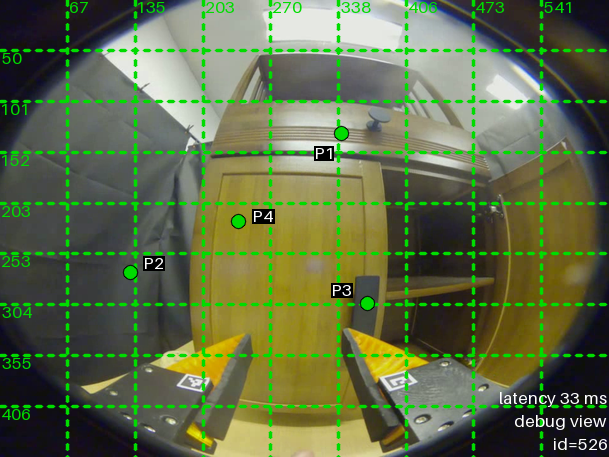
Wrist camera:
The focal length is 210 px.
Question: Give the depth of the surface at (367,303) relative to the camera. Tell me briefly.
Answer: I'd estimate 19.1 centimeters.

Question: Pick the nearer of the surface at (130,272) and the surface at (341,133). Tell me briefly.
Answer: The surface at (341,133).

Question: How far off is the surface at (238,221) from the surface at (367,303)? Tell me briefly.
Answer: 17.6 centimeters or so.

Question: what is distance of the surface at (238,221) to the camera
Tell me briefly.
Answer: It's roughly 22.7 centimeters from the lens.

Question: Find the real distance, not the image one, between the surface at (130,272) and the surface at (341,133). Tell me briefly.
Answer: I get 82.0 centimeters.

